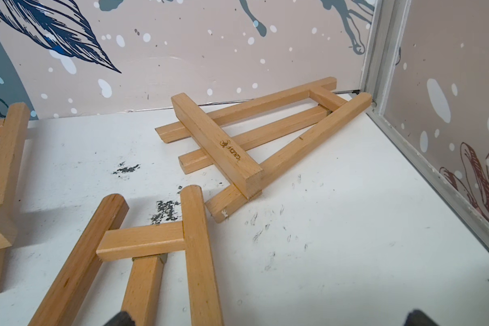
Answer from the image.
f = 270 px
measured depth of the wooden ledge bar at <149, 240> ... 20.7 centimetres
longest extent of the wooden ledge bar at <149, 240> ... 6.2 centimetres
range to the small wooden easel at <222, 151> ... 26.1 centimetres
